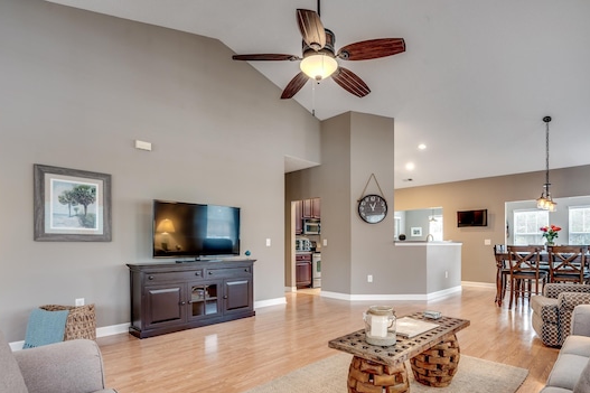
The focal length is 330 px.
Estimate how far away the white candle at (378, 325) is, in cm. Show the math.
Endpoints: (380, 315), (380, 337)
Real size ≈ 13.2 cm
Apparent size = 337 − 315 = 22 px
Distance from the camera = focal length × real size ÷ apparent size = 330 × 13.2 ÷ 22 = 198.0 cm
